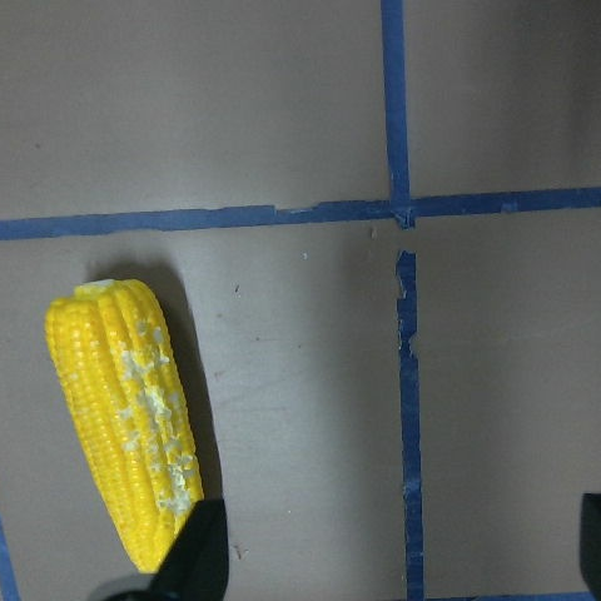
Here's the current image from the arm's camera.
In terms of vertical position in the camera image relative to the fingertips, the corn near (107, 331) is further up.
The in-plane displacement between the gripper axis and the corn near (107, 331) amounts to 12 centimeters left and 3 centimeters up.
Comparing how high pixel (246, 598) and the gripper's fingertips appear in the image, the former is lower.
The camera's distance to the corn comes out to 26 centimeters.
